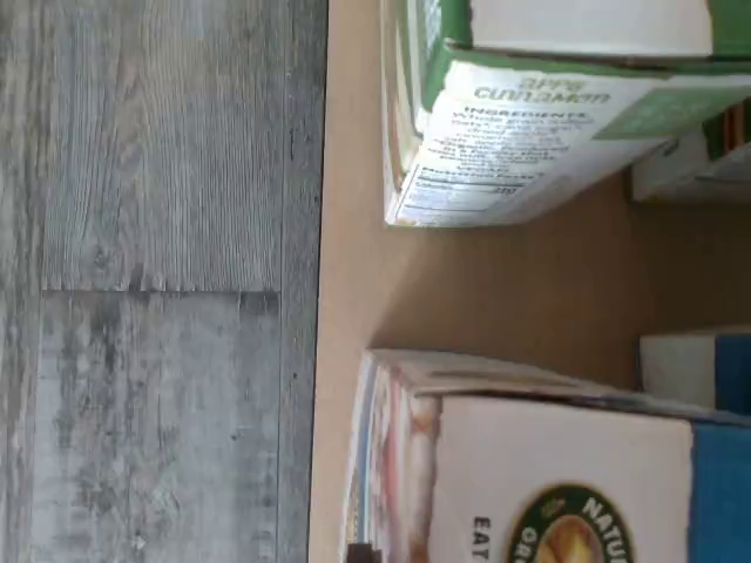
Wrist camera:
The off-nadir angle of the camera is 4°.
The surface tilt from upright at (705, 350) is 0°.
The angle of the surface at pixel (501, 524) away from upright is 86°.
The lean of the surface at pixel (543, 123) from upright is 1°.
